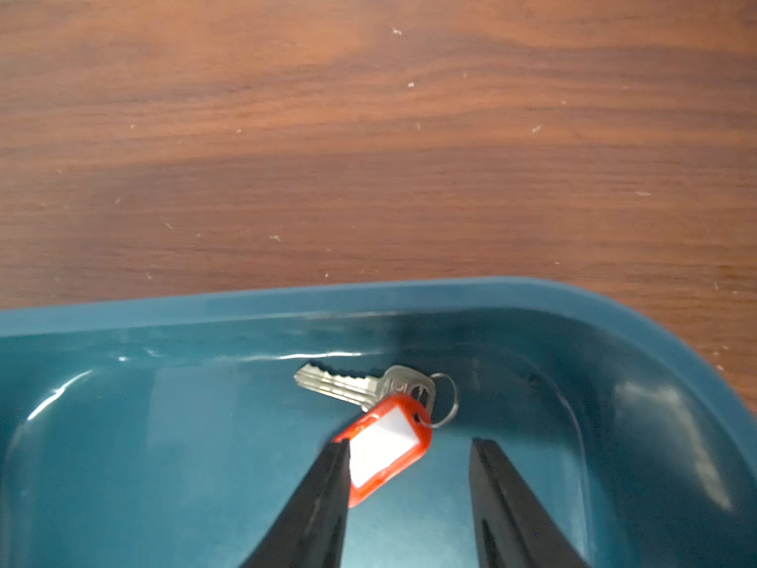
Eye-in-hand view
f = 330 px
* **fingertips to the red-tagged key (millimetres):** 24
